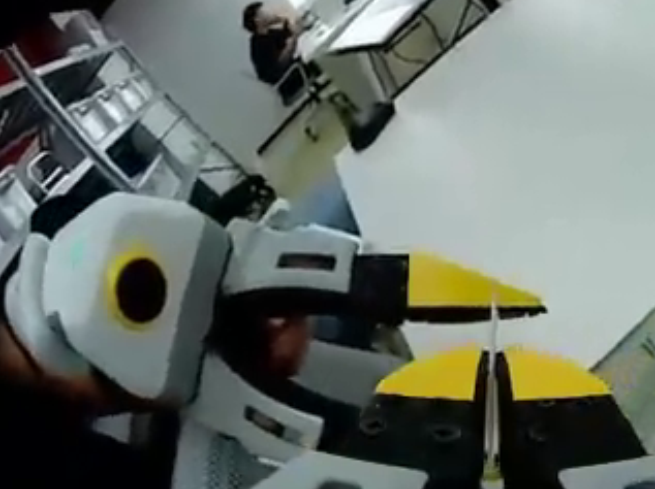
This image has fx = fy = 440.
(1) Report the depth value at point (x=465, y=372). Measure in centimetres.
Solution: 9.3cm
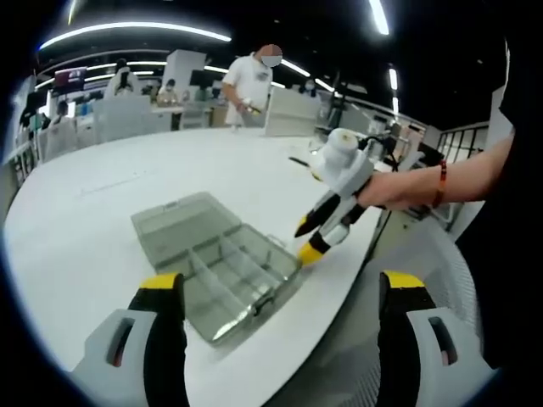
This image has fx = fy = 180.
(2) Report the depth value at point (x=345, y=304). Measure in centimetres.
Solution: 24.4cm
